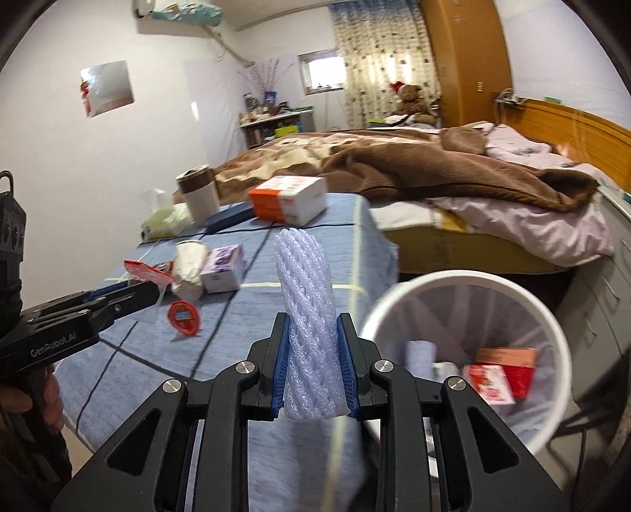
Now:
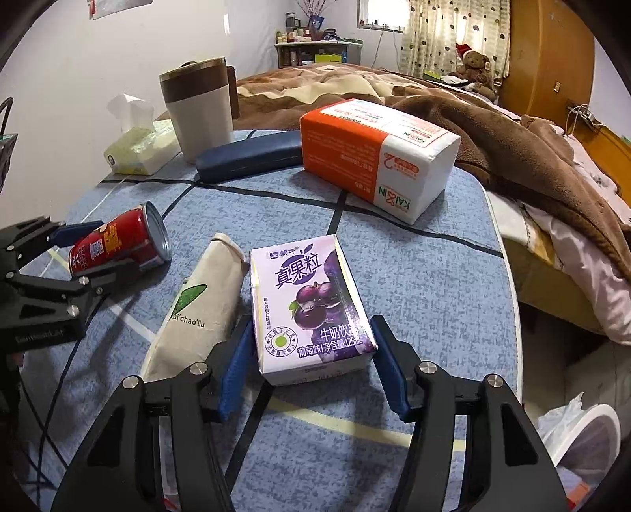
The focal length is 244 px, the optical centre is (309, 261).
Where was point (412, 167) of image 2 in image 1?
[290, 200]
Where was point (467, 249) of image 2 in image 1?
[330, 227]
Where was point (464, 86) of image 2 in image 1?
[405, 121]
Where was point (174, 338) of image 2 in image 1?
[207, 264]
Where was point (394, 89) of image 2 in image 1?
[332, 149]
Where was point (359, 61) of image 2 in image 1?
[313, 125]
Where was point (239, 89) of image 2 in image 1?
[218, 176]
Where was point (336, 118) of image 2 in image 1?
[261, 190]
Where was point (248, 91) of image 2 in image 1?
[225, 177]
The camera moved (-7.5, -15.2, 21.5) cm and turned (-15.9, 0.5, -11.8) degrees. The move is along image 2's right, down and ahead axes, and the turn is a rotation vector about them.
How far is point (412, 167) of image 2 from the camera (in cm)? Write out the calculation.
Same point in image 1: (290, 200)
Lens distortion: too large to triangulate
Depth by eye ~ 15.2 cm
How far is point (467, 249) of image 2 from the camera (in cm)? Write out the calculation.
Same point in image 1: (330, 227)
Lens distortion: too large to triangulate
Depth by eye ~ 17.1 cm
